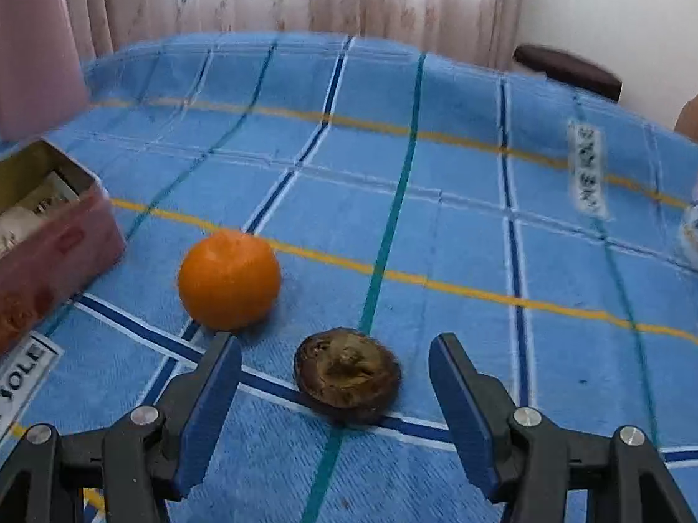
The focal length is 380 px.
Give me the depth of the pink tin box at (17, 291). Roughly is fine. Answer in a sentence. Answer: By my estimate, the pink tin box at (17, 291) is 15 centimeters from the camera.
Hey, how wide's the dark brown fruit at (348, 376)? Roughly is fine. Answer in a sentence. Answer: The estimated width of the dark brown fruit at (348, 376) is 4 centimeters.
What's the distance from my viewpoint to the dark brown fruit at (348, 376)? Roughly is fine. Answer in a sentence. Answer: Seen from the camera, the dark brown fruit at (348, 376) lies at a depth of 13 centimeters.
